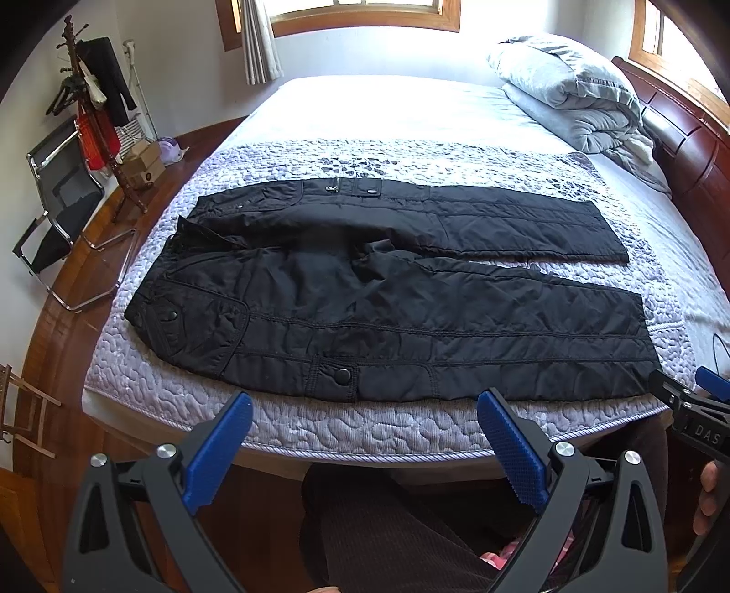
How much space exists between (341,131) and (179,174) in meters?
1.649

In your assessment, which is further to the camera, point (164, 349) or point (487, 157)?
point (487, 157)

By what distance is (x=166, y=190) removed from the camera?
153.3cm

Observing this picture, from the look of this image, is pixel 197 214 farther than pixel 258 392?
Yes

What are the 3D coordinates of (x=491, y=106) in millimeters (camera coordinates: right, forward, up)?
(600, 957, 970)

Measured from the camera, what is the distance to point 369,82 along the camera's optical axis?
1.089m

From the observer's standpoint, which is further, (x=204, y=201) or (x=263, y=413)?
(x=204, y=201)

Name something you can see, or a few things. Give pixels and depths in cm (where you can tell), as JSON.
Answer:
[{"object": "quilted lilac cover", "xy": [365, 429], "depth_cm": 29.3}, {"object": "folded grey duvet", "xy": [575, 91]}, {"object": "coat stand", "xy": [94, 123]}, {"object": "chair", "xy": [64, 215]}]

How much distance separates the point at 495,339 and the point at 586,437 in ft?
0.661

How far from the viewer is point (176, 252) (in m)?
0.422

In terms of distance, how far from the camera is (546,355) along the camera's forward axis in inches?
12.24

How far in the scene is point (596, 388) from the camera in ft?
0.909

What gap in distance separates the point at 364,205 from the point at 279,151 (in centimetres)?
46.5

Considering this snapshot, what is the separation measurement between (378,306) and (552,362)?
245 mm

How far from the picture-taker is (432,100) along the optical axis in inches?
38.09

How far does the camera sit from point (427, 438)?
28.5cm

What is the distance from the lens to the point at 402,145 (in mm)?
721

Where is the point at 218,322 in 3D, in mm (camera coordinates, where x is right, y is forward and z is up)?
(-199, 348, -13)
